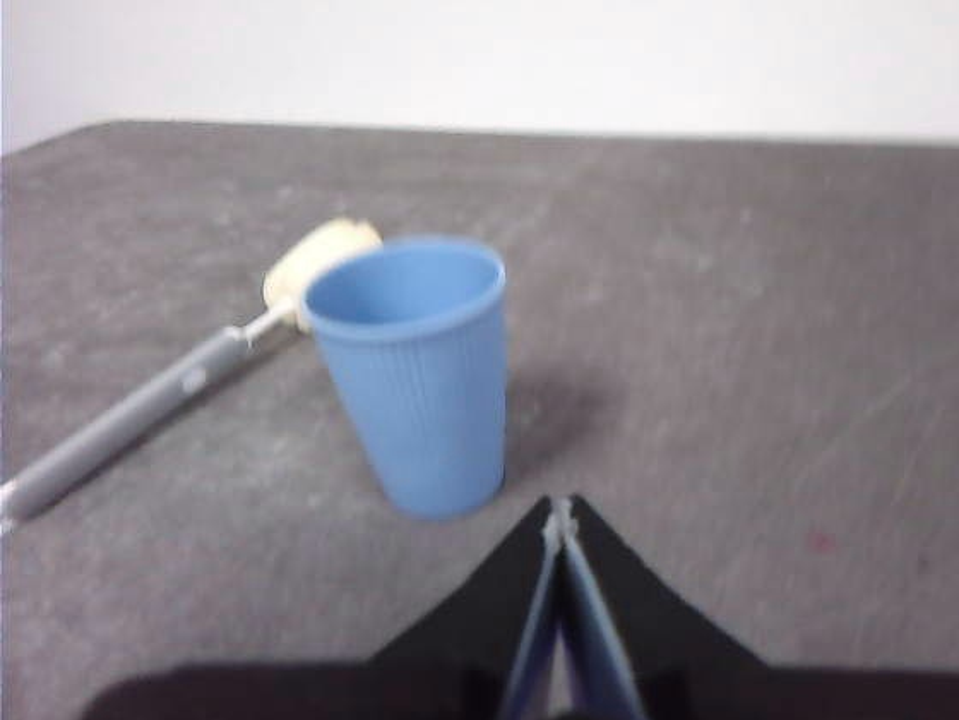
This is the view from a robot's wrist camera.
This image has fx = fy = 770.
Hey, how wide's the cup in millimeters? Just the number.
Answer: 69
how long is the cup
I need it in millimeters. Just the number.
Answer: 122
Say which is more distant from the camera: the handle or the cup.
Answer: handle
